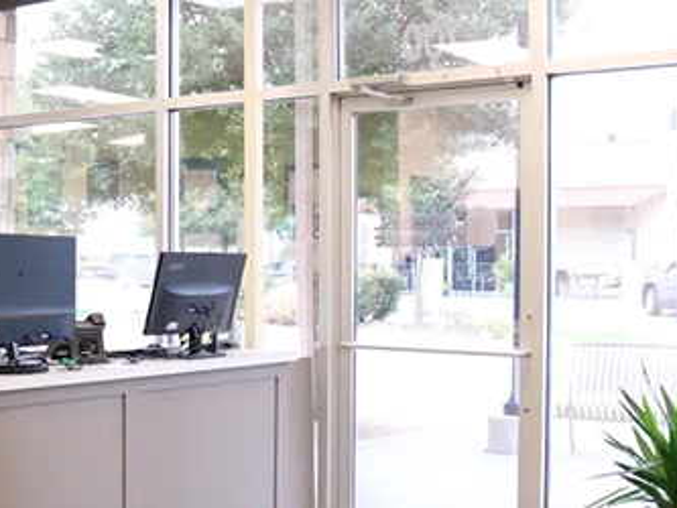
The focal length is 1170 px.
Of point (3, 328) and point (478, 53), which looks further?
point (478, 53)

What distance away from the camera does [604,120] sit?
16.8 feet

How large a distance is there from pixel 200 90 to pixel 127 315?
138 centimetres

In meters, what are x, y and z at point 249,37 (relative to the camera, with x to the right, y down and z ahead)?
(-0.46, -1.12, 6.01)

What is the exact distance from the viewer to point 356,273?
579cm

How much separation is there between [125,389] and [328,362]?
1588 mm

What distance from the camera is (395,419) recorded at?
570 centimetres

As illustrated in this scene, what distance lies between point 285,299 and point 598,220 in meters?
1.65

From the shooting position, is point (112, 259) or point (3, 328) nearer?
point (3, 328)

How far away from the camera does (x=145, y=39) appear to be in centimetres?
650

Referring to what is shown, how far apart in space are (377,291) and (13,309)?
6.95 ft

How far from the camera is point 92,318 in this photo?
469 centimetres

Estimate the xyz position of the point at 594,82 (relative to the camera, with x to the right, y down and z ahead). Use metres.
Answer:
(1.09, -0.74, 5.14)

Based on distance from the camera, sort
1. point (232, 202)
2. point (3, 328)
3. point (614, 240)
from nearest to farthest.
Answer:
point (3, 328), point (614, 240), point (232, 202)

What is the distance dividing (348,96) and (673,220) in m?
1.65

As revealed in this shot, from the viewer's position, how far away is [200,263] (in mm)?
4900

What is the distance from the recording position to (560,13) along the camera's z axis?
5.18 meters

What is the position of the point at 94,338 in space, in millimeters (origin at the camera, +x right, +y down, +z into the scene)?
(-972, 337, 4590)

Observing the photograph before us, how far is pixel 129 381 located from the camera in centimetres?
439

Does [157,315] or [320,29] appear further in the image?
[320,29]

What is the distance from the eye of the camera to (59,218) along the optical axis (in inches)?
271

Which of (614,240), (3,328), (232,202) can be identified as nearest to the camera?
(3,328)

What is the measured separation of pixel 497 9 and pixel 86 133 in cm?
261
